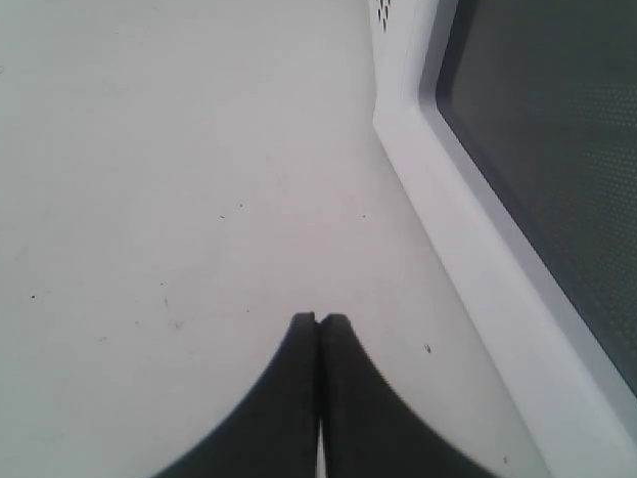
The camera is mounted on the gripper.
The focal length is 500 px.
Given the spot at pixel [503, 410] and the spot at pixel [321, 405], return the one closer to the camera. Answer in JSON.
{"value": "spot at pixel [321, 405]"}
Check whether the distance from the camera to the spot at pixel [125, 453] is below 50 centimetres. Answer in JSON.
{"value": true}
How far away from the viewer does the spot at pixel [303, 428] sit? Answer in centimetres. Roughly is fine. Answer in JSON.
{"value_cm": 7}
